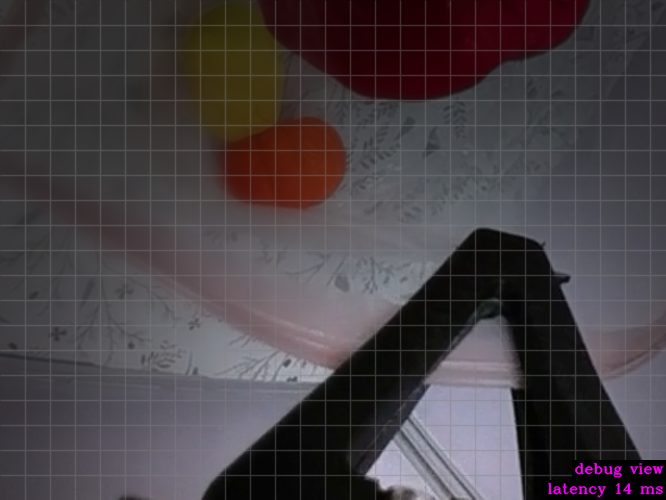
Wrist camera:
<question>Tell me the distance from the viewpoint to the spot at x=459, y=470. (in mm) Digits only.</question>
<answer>645</answer>
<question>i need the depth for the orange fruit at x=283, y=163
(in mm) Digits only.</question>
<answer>334</answer>
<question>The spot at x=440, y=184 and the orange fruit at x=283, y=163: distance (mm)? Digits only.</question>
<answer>220</answer>
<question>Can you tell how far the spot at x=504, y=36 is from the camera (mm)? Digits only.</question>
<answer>88</answer>
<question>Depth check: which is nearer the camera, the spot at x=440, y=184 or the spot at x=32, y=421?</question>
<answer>spot at x=32, y=421</answer>
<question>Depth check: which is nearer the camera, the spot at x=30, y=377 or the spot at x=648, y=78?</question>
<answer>spot at x=30, y=377</answer>
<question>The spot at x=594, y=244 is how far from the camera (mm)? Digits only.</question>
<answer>576</answer>
